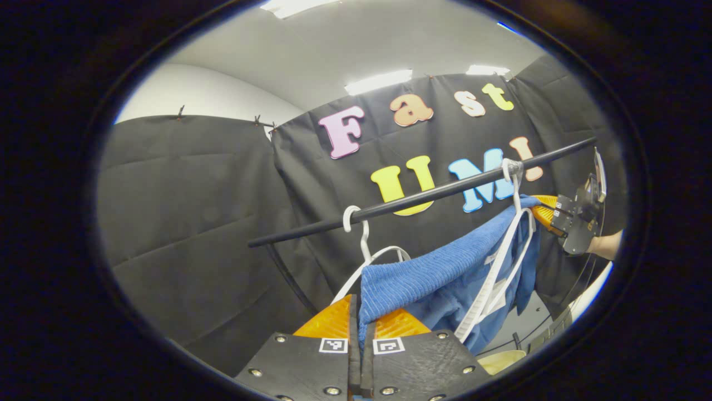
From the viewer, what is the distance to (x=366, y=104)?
892 millimetres

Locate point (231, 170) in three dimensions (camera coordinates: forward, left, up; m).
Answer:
(0.727, 0.629, 0.188)

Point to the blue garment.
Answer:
[423,273]

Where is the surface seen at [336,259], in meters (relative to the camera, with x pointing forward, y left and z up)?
(0.996, 0.116, -0.373)

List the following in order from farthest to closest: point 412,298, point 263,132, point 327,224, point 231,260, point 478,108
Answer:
point 263,132 → point 478,108 → point 231,260 → point 327,224 → point 412,298

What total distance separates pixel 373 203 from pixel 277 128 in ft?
2.807

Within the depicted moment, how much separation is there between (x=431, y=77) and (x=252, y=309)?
1.701m

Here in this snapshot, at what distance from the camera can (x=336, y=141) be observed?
951 millimetres

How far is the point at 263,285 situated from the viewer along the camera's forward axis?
2.116 ft

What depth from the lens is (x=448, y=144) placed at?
0.822 metres

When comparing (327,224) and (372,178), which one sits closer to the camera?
(327,224)

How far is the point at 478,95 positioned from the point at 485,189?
0.669 metres

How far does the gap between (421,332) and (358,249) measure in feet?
3.030

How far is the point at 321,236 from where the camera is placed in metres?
0.990

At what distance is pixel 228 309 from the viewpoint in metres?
0.435

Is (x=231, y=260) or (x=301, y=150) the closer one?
(x=231, y=260)

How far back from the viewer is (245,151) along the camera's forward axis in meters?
0.840

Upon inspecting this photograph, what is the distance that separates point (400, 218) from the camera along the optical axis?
36.32 inches
